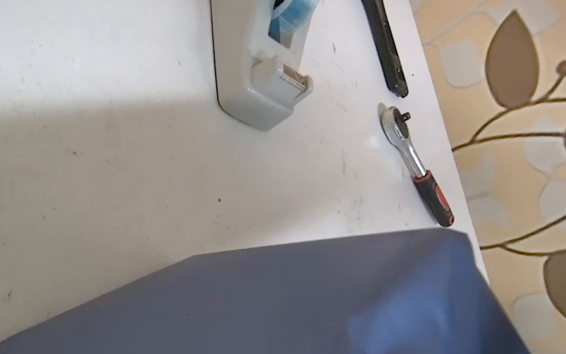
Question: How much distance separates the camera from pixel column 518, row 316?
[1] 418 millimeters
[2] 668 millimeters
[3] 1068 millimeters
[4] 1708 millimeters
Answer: 2

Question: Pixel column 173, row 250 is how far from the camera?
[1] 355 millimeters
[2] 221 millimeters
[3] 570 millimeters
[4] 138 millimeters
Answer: 2

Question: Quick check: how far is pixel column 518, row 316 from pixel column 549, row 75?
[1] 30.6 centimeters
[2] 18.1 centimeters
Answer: 1

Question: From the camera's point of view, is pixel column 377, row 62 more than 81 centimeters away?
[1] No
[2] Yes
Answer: 1

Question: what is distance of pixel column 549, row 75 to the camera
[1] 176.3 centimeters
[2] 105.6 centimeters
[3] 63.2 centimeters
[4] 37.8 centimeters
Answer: 3

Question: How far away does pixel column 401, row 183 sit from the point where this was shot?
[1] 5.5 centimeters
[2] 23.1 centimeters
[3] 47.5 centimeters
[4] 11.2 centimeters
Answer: 3

